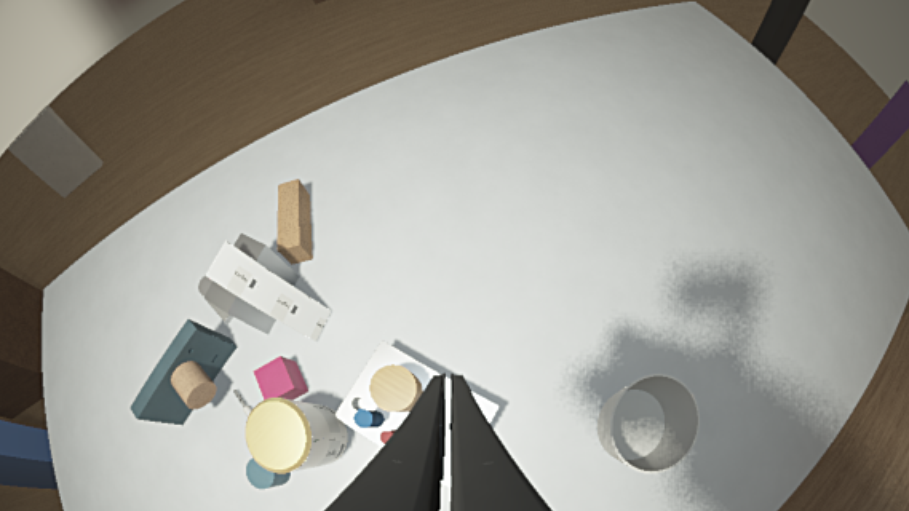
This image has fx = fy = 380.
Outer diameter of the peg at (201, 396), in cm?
5 cm
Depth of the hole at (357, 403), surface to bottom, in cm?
2 cm
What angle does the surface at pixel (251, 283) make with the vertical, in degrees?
34 deg
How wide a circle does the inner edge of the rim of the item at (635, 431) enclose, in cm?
10 cm
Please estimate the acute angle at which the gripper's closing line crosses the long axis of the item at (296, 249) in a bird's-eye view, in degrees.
77 deg
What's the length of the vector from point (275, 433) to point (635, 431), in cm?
38 cm
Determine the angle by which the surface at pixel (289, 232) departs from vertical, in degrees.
89 deg
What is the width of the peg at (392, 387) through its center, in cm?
5 cm
